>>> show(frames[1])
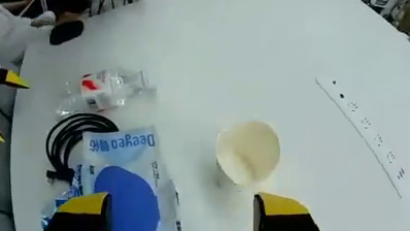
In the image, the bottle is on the left.
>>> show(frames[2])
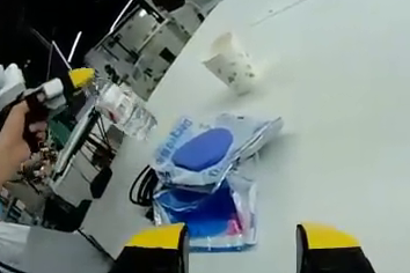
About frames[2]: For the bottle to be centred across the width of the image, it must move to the right.
